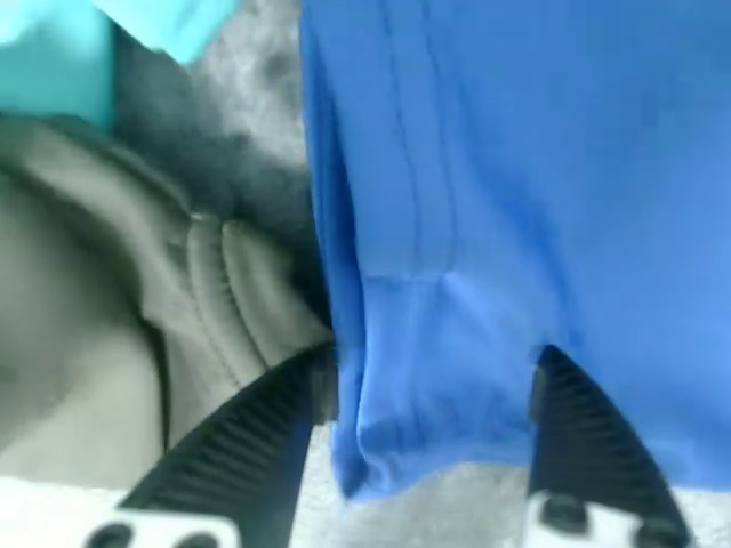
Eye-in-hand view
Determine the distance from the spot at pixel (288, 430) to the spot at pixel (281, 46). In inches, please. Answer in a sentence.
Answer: It's about 3.1 inches.
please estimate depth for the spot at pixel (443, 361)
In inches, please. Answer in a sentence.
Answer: The depth is 5.6 inches.
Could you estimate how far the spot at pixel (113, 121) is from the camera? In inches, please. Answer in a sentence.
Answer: Its depth is about 4.6 inches.
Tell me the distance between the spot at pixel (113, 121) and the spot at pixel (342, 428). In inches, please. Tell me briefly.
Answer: Somewhere around 3.9 inches.
